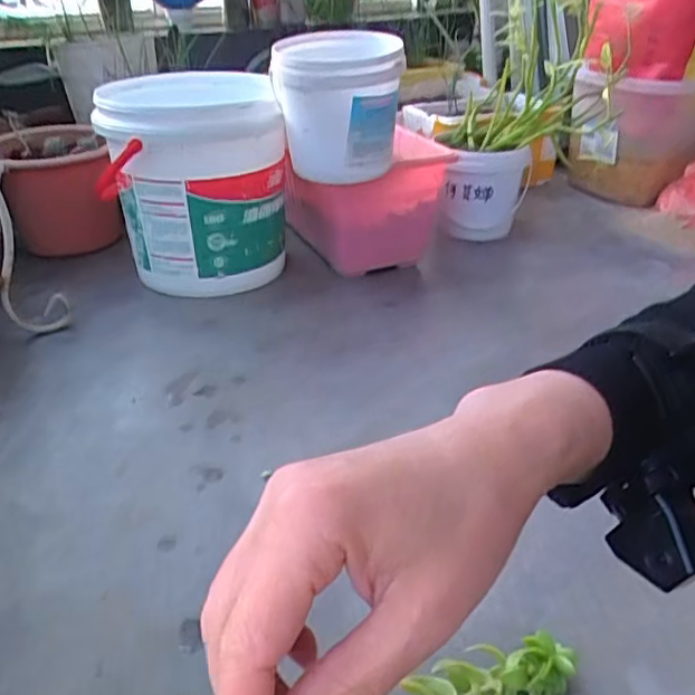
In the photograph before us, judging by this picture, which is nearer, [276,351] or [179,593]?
[179,593]

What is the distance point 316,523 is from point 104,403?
0.600m

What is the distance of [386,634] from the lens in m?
0.194

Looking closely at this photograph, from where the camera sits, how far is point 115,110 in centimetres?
78.8

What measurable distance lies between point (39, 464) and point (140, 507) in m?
0.132

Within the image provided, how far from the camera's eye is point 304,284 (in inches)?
38.43

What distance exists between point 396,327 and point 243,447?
0.911 feet

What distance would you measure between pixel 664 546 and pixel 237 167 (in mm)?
774

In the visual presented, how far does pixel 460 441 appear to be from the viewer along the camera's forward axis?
21.7cm

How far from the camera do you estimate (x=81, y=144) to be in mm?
940

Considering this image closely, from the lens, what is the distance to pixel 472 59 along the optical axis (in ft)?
5.715

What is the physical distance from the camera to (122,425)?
27.18 inches

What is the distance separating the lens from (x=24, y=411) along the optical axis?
0.708m

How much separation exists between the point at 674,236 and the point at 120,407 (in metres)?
0.884

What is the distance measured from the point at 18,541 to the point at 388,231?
614 millimetres

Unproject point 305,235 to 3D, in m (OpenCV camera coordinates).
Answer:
(-0.066, -0.177, 1.047)

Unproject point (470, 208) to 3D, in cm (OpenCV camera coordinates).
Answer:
(20.5, -23.1, 110.2)

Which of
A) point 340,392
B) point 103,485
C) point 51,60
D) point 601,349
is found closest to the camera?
point 601,349

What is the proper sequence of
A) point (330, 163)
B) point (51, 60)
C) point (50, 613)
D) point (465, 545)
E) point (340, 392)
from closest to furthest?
point (465, 545), point (50, 613), point (340, 392), point (330, 163), point (51, 60)

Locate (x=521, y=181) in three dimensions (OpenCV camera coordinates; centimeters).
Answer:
(29.6, -28.2, 112.7)

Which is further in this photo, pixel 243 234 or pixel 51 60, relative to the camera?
pixel 51 60

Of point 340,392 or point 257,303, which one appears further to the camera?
point 257,303

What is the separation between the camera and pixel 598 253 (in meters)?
1.061
